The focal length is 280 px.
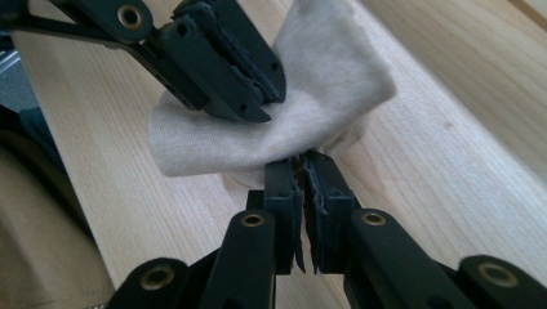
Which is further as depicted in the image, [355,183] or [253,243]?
[355,183]

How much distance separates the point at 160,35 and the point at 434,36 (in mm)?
113

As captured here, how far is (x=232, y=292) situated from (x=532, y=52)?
14.5 cm

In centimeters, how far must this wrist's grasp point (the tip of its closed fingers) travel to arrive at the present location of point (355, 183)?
2.6

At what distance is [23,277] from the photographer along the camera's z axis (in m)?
0.147

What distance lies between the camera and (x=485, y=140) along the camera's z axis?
0.109 metres

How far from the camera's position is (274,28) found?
13.7 centimetres

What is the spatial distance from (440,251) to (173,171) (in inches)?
3.95

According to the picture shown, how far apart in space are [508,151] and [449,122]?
0.023 metres

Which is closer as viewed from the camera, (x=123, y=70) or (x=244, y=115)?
(x=244, y=115)

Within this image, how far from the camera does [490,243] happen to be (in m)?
0.101

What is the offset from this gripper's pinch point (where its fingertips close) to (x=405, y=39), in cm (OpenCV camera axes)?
(5.0, -5.8, 1.1)

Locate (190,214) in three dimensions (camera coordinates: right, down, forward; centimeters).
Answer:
(-3.7, 2.7, 12.7)

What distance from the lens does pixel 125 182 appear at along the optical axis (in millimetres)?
137

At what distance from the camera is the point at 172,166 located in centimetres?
8.8

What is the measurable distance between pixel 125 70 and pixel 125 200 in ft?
0.230

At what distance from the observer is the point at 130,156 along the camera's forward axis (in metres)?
0.139

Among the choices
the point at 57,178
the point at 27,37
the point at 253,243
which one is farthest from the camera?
the point at 57,178

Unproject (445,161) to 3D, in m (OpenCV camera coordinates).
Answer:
(0.068, 0.003, 0.110)

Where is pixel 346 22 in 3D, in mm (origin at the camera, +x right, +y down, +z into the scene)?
(18, -33, 70)

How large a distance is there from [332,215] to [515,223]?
86mm

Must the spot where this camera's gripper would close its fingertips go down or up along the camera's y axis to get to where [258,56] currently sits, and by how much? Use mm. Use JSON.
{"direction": "up", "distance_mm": 36}

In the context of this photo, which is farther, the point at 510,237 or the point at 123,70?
the point at 123,70

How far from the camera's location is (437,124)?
11.4 cm

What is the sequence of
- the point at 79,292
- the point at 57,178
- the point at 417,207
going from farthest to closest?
1. the point at 57,178
2. the point at 79,292
3. the point at 417,207

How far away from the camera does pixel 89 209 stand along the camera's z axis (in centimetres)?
13.8

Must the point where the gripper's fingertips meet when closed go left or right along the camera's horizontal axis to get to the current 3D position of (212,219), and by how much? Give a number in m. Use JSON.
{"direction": "left", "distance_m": 0.036}
